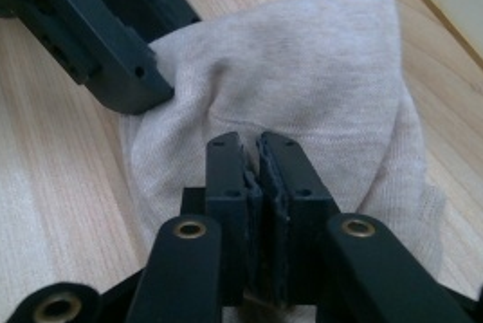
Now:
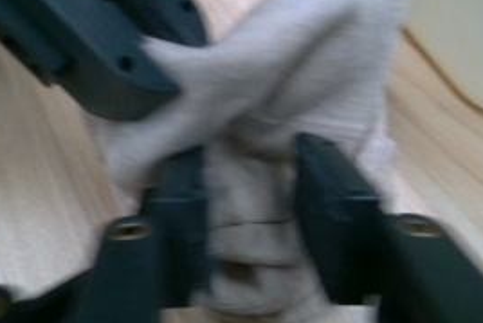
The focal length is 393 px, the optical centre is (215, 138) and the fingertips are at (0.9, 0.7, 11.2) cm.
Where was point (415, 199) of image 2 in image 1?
[444, 175]
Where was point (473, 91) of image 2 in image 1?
out of view
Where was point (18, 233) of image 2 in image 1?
[59, 186]
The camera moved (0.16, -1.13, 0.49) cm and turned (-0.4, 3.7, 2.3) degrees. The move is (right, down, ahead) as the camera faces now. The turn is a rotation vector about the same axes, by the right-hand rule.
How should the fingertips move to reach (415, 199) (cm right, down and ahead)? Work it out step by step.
Match in image 1: (444, 175)
Lens distortion: small
Corrected for the turn = (444, 175) rotated by (0.4, -3.7, -2.3) degrees = (412, 163)
Shift in y = 163 - 199 = -36 px
Pixels from centre = 163 - 138 = 25 px
Depth = (focal length * move down - pixels from centre * move ahead) / shift = (393 * (-1.13) - 25 * 0.49) / (-36) = (-444.09 - 12.25) / (-36) = -456.34 / (-36) = 12.7 cm
Right of the camera = (x - centre x) * depth / focal length = (415 - 215) * 12.7 / 393 = 6.5 cm
Down from the camera = (y - centre y) * depth / focal length = (199 - 138) * 12.7 / 393 = 2.0 cm
Offset = (right, down, depth) - fingertips = (6.5, 2.0, 12.7) - (0.9, 0.7, 11.2) = (5.6, 1.3, 1.5) cm
Between the fingers? no
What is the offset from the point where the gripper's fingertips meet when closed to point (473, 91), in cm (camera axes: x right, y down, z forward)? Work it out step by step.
Match in image 1: out of view, so can't triangulate
Depth by eye ~ 13.6 cm
Right of the camera = (x - centre x) * depth / focal length = (473 - 215) * 13.6 / 393 = 8.9 cm
Down from the camera = (y - centre y) * depth / focal length = (91 - 138) * 13.6 / 393 = -1.6 cm
Offset = (right, down, depth) - fingertips = (8.9, -1.6, 13.6) - (0.9, 0.7, 11.2) = (8.0, -2.3, 2.4) cm
Between the fingers? no
